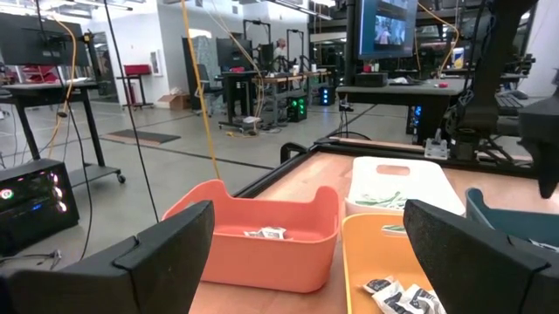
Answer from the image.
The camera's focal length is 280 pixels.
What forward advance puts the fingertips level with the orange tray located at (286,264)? 14.3 centimeters
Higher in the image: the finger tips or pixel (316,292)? the finger tips
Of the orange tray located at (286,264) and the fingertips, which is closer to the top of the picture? the fingertips
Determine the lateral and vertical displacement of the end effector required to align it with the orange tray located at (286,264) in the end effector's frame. left by 0.6 centimeters, down by 14.8 centimeters
